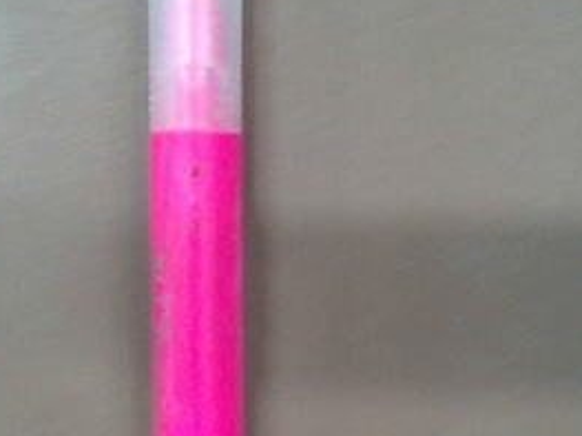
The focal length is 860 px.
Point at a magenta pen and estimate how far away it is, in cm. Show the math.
Pixel: (198, 317)
Edge pixels: (151, 294), (242, 294)
Apparent size = 242 - 151 = 91 px
Physical size ≈ 1.5 cm
Depth = focal length × physical size / apparent size = 860 × 1.5 / 91 = 14.2 cm
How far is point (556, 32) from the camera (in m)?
0.144
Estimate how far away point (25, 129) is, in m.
0.151
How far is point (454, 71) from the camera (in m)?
0.146
